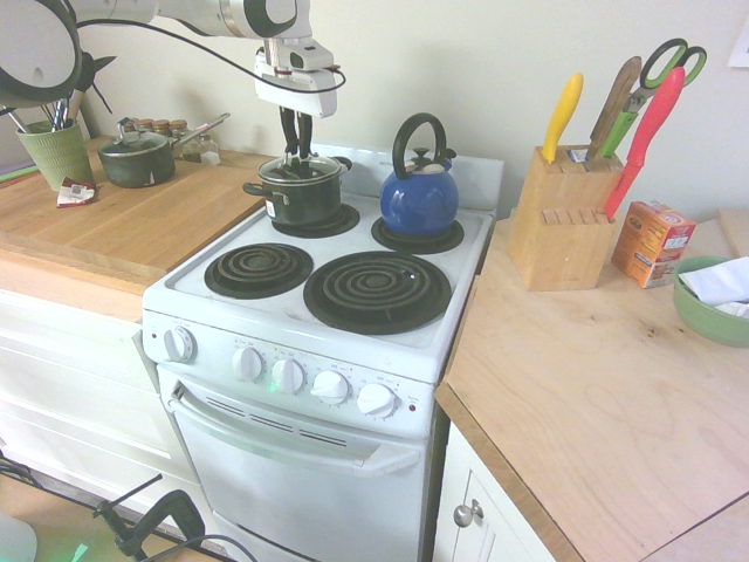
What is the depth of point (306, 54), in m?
0.745
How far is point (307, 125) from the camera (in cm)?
86.2
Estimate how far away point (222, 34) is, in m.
0.718
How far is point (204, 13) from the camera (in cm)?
68.4
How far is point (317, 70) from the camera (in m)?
0.764
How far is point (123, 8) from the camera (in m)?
0.488
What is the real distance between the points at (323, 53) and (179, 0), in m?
0.224
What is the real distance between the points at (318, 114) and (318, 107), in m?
0.013
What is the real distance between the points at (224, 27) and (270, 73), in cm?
15.2
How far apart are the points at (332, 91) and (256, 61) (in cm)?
18.3
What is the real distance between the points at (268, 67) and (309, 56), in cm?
12.8
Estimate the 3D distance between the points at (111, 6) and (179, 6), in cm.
22.3
